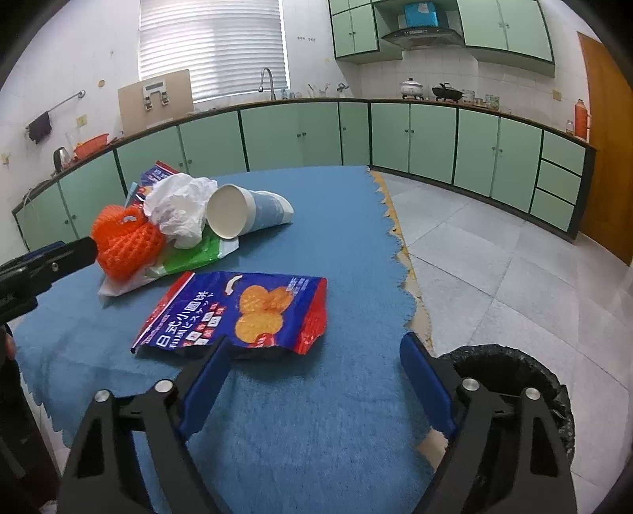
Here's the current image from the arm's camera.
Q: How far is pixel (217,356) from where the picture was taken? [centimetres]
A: 9.5
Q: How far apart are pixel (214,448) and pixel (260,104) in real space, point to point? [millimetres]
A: 1855
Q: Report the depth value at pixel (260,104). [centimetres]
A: 140.3
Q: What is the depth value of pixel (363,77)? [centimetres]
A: 232.2
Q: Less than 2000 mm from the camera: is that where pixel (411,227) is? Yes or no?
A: Yes
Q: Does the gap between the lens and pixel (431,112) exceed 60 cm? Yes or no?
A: Yes
